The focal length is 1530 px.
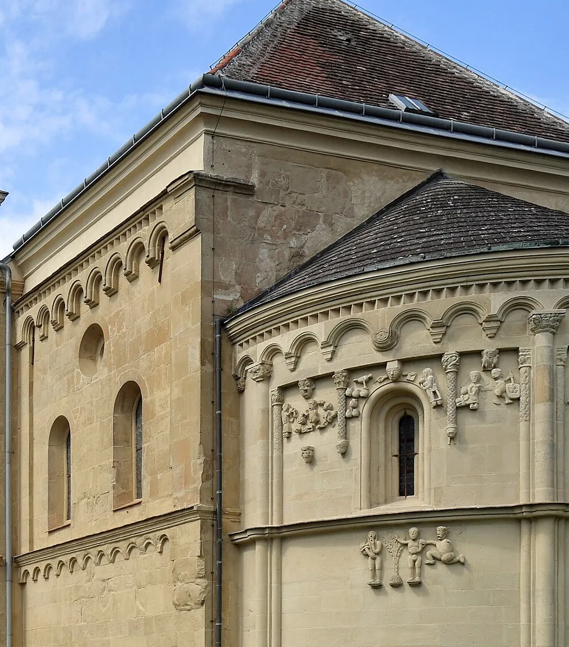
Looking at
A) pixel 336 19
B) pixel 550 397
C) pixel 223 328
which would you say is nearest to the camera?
pixel 550 397

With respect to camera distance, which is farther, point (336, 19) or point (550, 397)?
point (336, 19)

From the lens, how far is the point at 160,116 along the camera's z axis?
24802 millimetres

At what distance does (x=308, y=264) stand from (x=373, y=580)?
19.2 feet

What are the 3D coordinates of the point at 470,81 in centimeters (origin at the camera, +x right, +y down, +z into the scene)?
(347, -452, 2858)

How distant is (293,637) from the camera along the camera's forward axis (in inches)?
841

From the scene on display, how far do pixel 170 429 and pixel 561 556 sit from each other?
7200 mm

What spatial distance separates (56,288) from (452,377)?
1176 centimetres

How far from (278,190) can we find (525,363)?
617 centimetres

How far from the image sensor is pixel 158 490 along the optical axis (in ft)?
80.3

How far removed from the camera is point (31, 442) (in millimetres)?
30907

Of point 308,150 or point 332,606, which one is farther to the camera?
point 308,150

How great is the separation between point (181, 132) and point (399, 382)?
20.9 feet

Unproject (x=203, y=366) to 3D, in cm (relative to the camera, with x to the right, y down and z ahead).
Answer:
(-122, 65, 2312)

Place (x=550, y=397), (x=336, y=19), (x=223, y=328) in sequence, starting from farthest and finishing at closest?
1. (x=336, y=19)
2. (x=223, y=328)
3. (x=550, y=397)

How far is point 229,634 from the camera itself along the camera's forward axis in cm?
2244

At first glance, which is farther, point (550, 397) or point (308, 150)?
point (308, 150)

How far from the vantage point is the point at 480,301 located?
20.1 metres

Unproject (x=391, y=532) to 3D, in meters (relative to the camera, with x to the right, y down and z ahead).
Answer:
(1.43, 2.78, 20.31)

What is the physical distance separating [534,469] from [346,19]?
1189 centimetres

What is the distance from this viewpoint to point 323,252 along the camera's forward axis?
80.1 feet

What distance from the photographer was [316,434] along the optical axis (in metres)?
21.5

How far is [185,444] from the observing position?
23.3 metres
